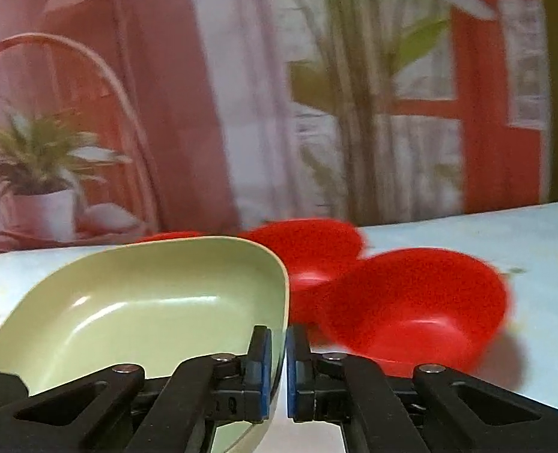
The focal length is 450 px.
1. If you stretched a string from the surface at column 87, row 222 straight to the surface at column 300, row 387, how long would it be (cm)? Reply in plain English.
distance from the surface at column 87, row 222 to the surface at column 300, row 387 is roughly 67 cm
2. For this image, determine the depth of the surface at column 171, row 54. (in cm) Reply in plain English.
Looking through the camera, the surface at column 171, row 54 is about 53 cm away.
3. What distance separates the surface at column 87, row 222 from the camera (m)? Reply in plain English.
Looking through the camera, the surface at column 87, row 222 is about 0.68 m away.
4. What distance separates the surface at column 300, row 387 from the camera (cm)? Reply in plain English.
In this image, the depth of the surface at column 300, row 387 is roughly 9 cm.
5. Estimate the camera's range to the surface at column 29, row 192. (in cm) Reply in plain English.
From the viewpoint of this photo, the surface at column 29, row 192 is 69 cm away.
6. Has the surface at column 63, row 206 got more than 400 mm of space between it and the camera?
Yep.
